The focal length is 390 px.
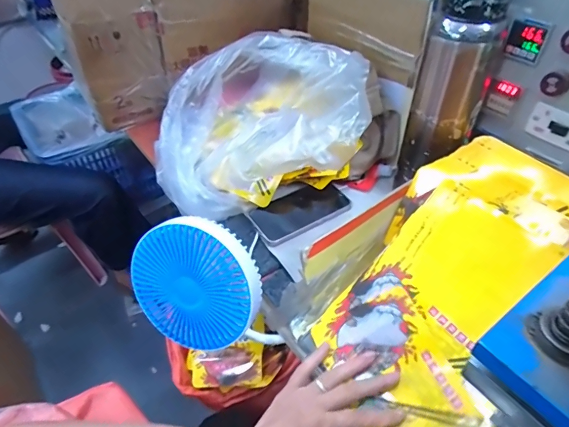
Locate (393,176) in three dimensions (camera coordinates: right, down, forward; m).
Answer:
(0.186, -0.064, 0.669)

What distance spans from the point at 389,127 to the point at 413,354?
393 millimetres

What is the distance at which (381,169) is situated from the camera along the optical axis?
67.7 centimetres

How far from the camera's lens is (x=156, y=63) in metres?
0.786

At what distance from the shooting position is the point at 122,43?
0.728 metres

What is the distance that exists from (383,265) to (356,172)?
24.6 centimetres

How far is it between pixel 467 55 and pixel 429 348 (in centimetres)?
35.5

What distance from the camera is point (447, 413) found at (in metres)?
0.372

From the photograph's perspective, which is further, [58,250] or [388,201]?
[58,250]

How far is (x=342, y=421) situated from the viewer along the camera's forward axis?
0.359 meters

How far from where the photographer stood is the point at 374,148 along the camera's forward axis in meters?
0.667

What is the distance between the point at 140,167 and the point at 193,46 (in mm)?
534

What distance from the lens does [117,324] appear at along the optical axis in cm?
153.0

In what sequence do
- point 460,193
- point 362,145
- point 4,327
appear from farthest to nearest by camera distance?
point 4,327 → point 362,145 → point 460,193

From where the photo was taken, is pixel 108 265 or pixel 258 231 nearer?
pixel 258 231

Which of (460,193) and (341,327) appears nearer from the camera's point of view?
(341,327)

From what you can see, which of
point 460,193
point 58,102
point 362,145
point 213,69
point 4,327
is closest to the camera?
point 460,193

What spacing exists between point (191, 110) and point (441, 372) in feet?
1.502

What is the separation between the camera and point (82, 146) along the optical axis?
1.037 m

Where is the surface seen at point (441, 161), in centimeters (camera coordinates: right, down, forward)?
(21.2, -7.0, 52.6)

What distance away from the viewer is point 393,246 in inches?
18.56

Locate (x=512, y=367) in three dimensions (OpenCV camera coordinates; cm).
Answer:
(12.1, 8.2, 20.7)

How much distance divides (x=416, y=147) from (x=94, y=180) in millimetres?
719
